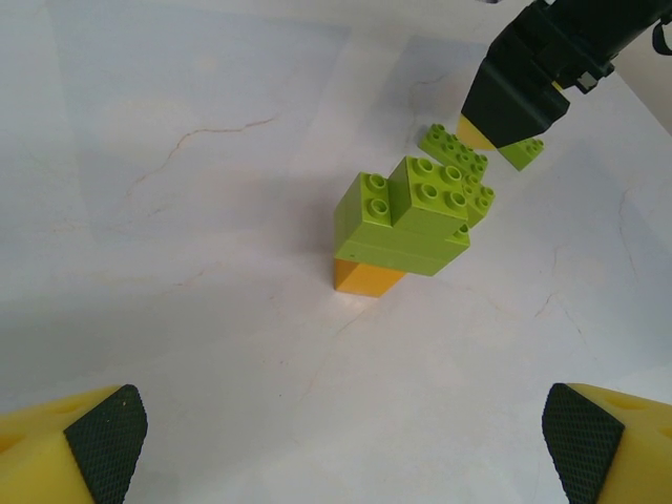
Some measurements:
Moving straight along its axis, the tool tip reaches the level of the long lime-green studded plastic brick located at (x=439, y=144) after 11.8 inches.
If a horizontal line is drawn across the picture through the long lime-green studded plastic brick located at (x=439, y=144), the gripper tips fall below it.
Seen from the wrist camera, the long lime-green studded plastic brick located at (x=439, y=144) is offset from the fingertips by 3.4 inches to the right.
